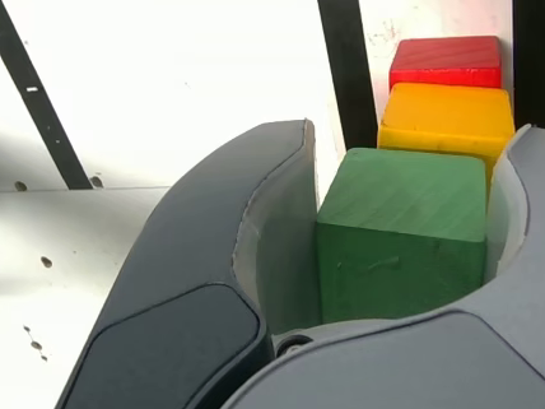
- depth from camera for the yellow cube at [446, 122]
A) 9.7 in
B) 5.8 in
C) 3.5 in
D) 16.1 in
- B)
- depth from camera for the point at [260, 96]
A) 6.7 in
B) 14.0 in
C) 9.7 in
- C)
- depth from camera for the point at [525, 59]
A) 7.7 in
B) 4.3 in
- A)
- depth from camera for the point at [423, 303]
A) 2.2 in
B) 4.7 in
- B)
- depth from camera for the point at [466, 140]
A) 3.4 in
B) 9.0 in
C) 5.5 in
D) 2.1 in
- C)
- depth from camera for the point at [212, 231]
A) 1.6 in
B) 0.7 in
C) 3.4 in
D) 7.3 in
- C)
